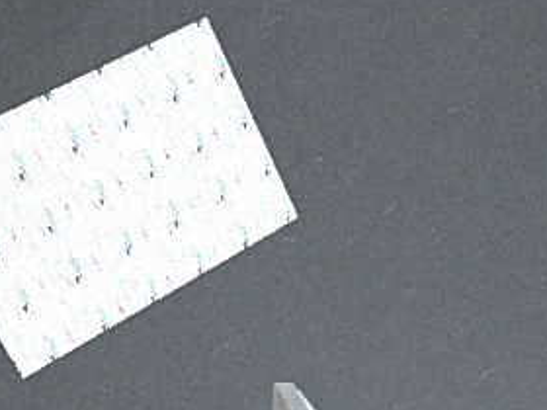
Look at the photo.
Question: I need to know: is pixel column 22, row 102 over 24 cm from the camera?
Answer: Yep

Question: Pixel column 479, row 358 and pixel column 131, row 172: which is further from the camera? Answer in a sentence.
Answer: That would be pixel column 479, row 358.

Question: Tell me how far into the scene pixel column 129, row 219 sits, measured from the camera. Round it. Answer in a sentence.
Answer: The depth is 40 cm.

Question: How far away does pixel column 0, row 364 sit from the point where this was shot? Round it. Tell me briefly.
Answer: Looks like 35 cm.

